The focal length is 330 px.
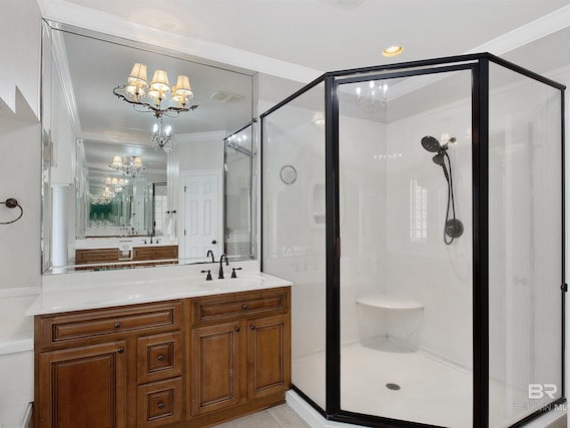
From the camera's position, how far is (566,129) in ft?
7.46

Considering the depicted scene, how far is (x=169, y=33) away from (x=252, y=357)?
2425 mm

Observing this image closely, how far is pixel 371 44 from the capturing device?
8.42ft

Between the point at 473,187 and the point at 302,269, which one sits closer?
the point at 473,187

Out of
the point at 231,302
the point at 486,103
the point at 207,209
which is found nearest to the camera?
the point at 486,103

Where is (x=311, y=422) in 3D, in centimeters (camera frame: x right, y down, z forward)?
(17, 142, 222)

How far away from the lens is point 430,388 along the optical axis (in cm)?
256

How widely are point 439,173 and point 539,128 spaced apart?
765mm

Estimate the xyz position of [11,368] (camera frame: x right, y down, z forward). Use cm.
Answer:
(-141, 79, 162)

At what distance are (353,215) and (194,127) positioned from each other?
4.88ft

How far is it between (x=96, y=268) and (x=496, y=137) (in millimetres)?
2750

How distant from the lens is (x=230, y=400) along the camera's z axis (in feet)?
7.18

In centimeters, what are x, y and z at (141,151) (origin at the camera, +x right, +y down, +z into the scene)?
(-111, -48, 247)

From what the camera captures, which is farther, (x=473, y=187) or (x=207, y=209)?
(x=207, y=209)

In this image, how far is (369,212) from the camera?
2904 millimetres

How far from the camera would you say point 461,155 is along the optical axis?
2654 millimetres

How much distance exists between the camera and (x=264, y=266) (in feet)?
9.57

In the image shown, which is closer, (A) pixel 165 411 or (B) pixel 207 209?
(A) pixel 165 411

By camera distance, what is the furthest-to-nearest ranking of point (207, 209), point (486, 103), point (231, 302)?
point (207, 209)
point (231, 302)
point (486, 103)

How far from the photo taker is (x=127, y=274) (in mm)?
2363

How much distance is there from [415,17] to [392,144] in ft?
3.40

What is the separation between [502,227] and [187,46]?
2513mm

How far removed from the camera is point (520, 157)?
2.16m
